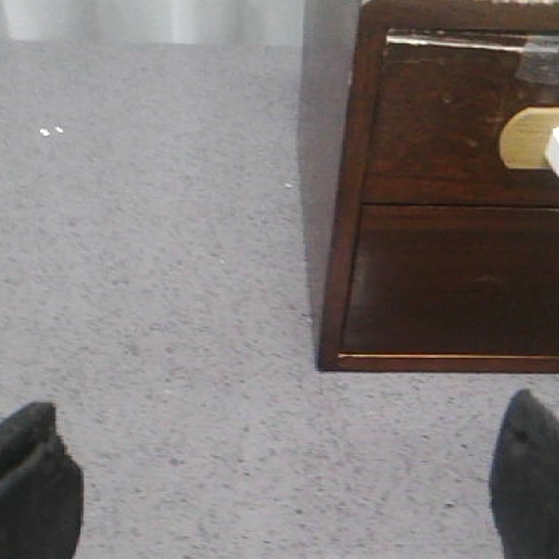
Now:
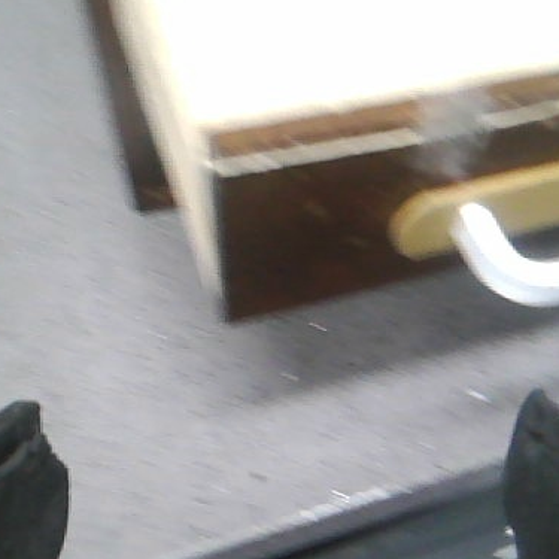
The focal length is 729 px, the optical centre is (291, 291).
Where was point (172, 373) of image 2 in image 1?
[330, 538]
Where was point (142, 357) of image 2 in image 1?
[303, 514]
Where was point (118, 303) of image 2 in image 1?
[287, 454]
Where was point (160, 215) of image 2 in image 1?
[338, 374]
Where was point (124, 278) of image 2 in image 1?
[297, 430]
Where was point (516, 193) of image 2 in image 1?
moved
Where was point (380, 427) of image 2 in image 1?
out of view
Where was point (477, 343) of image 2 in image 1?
out of view
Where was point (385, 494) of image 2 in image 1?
out of view
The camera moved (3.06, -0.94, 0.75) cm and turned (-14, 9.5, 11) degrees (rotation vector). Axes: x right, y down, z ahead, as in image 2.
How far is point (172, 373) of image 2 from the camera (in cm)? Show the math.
Same point in image 1: (330, 538)
Lens distortion: small
With the camera's turn undone = (330, 538) rotated by (14, -9.5, -11) degrees = (238, 352)
Shift in x = 238 - 172 = 66 px
Pixels from centre = 238 - 291 = -53 px
Depth = (focal length * move right - pixels from centre * move ahead) / shift = (729 * 3.06 - (-53) * 0.75) / 66 = (2230.74 - (-39.75)) / 66 = 2270.49 / 66 = 34.4 cm
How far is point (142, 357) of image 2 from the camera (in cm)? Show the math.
Same point in image 1: (303, 514)
Lens distortion: small
With the camera's turn undone = (303, 514) rotated by (14, -9.5, -11) degrees = (208, 336)
Shift in x = 208 - 142 = 66 px
Pixels from centre = 208 - 291 = -83 px
Depth = (focal length * move right - pixels from centre * move ahead) / shift = (729 * 3.06 - (-83) * 0.75) / 66 = (2230.74 - (-62.25)) / 66 = 2292.99 / 66 = 34.7 cm
